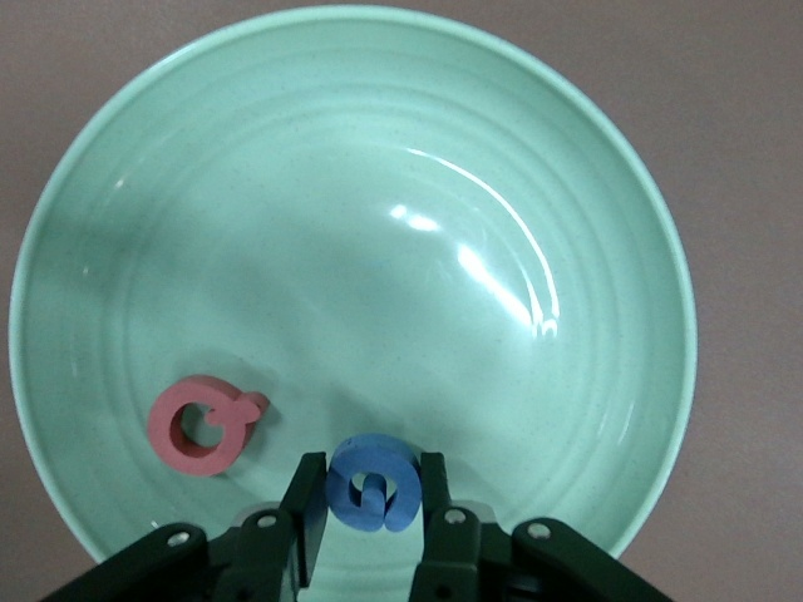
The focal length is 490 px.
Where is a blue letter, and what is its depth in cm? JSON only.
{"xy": [372, 483], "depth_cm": 14.4}
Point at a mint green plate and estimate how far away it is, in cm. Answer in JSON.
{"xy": [377, 227], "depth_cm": 15.5}
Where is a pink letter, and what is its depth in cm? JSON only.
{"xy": [200, 427], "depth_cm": 16.2}
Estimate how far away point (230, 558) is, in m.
0.108
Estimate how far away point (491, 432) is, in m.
0.164
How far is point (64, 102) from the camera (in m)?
0.152
